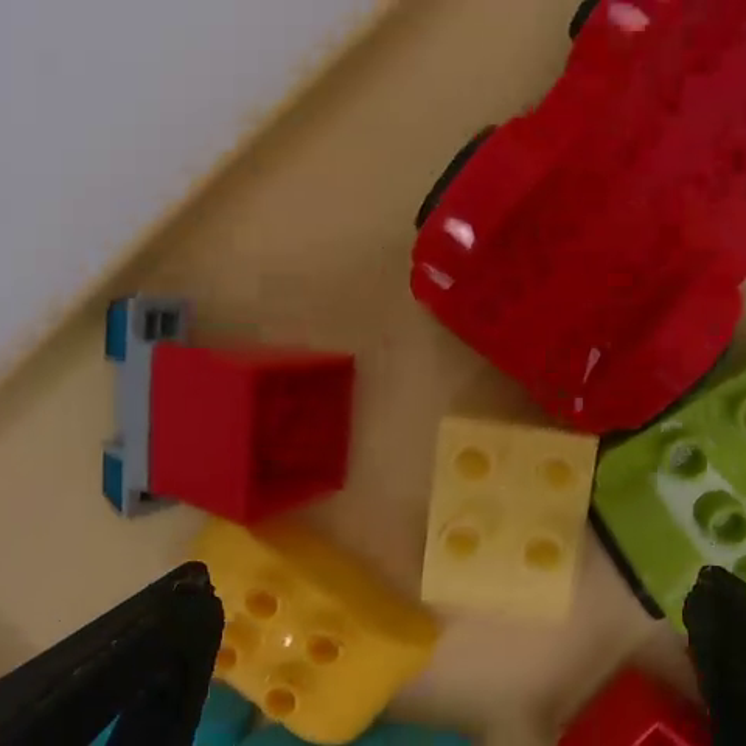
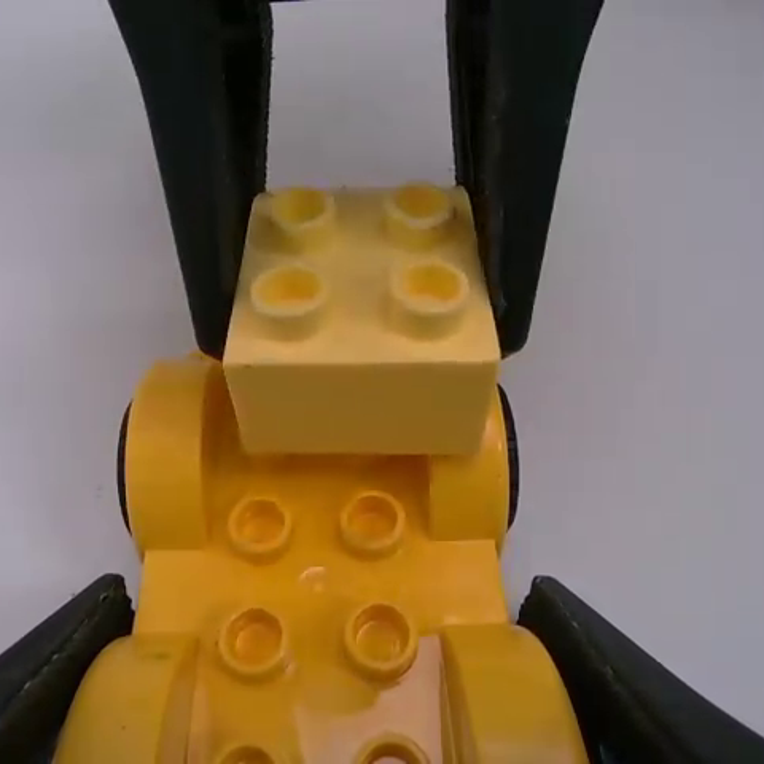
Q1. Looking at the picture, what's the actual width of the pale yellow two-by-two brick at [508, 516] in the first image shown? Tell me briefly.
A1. About 32 mm across.

